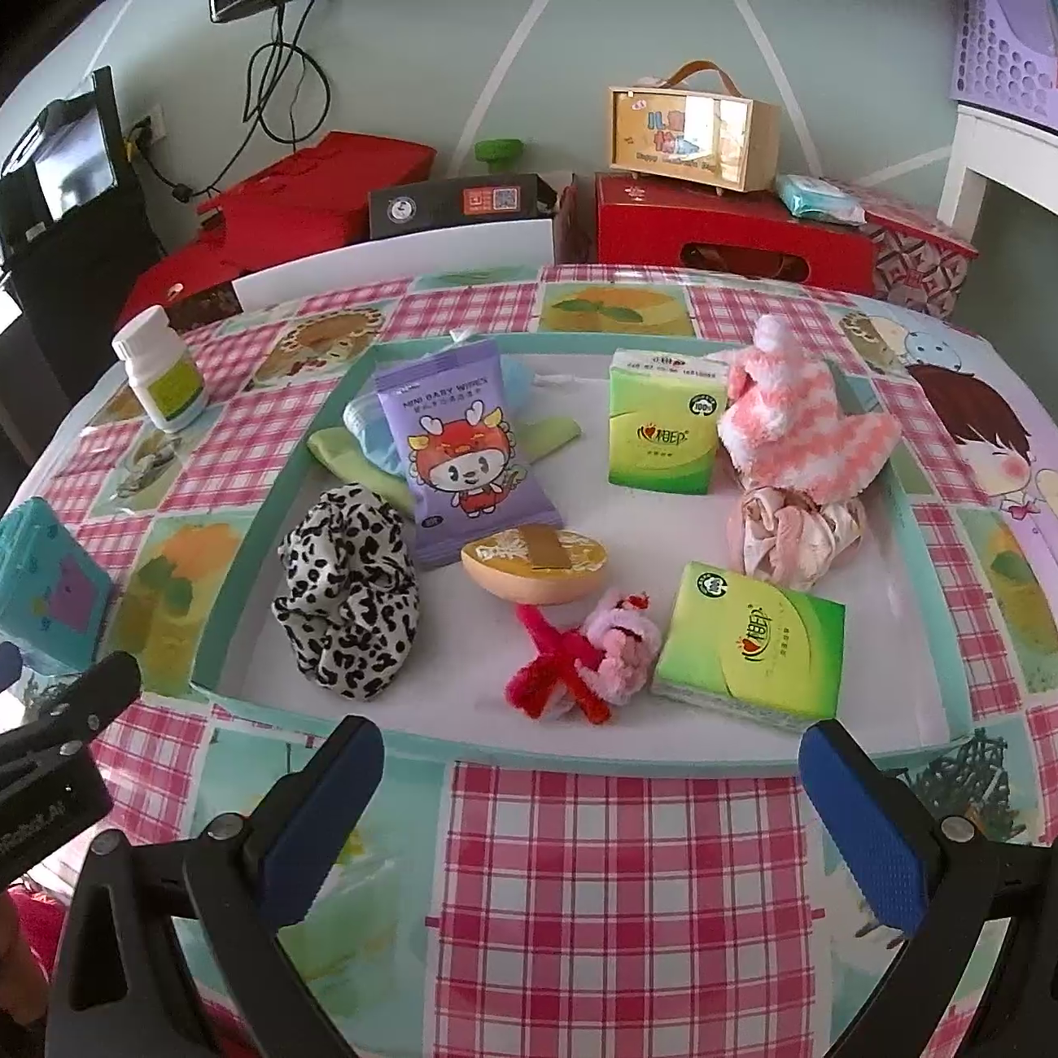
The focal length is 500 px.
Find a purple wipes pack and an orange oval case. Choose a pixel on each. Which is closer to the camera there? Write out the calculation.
Purple wipes pack: at (465, 465), depth: about 20.1 cm
Orange oval case: at (534, 562), depth: about 16.8 cm
Compare the depths: 16.8 < 20.1
Closer to the camera: orange oval case
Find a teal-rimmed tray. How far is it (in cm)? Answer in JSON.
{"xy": [916, 538], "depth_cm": 18.1}
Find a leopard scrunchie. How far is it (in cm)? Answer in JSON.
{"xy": [351, 591], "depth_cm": 16.8}
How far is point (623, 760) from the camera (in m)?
0.139
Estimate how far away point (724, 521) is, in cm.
21.9
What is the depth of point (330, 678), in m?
0.160
